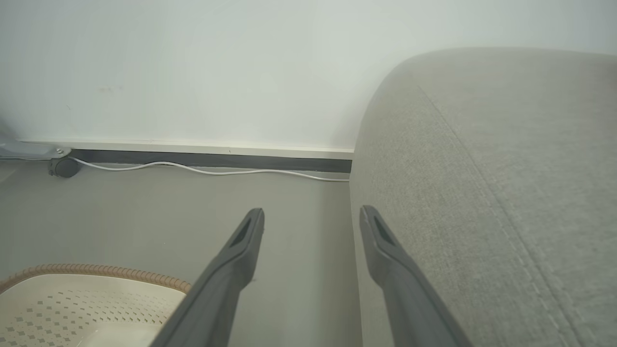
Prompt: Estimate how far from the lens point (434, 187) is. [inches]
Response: 6.5 inches.

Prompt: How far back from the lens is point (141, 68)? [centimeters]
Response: 50.0 centimeters.

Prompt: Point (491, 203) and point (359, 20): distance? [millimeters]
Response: 424 millimeters.

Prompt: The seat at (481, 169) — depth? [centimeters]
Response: 14.2 centimeters.

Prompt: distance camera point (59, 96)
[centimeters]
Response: 55.3 centimeters.

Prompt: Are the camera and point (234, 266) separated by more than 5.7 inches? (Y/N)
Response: N.

